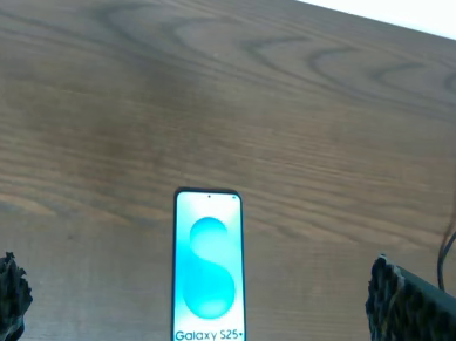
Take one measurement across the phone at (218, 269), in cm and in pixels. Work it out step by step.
Actual size ≈ 7.4 cm
Opposite edges: (174, 269), (243, 269)
Size in the image = 243 - 174 = 69 px
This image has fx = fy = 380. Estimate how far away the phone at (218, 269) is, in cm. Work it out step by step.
Depth = focal length × actual size / size in the image = 380 × 7.4 / 69 = 40.8 cm
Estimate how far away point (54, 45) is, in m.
0.446
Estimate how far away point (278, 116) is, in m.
0.490
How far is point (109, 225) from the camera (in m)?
0.393
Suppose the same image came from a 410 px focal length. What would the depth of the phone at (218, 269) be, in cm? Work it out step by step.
Depth = focal length × actual size / size in the image = 410 × 7.4 / 69 = 44.0 cm
